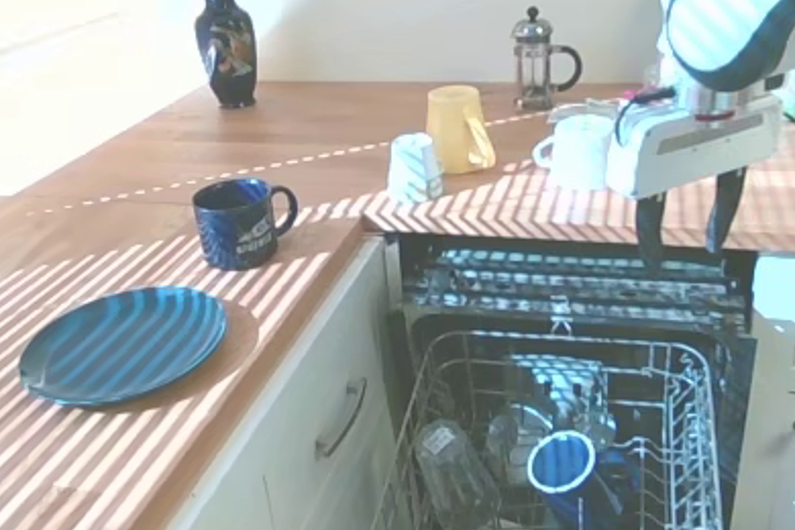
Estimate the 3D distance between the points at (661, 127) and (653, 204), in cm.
8.1
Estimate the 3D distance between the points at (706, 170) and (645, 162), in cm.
8.4
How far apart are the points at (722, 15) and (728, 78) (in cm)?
4.9
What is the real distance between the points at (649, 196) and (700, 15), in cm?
22.0
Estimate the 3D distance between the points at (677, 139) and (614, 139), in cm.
6.0
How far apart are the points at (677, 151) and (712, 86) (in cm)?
13.8
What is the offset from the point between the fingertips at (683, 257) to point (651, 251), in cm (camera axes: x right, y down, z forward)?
-4.4, -0.9, -3.4
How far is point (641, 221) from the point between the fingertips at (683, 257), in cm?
7.8
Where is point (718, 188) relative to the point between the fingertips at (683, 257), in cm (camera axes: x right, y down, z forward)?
3.2, -7.2, -0.9
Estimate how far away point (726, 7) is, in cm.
57.9
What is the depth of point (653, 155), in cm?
74.0
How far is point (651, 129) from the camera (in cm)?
72.7
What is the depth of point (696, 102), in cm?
73.0
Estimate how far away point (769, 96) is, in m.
0.775
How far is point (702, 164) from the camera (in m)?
0.775
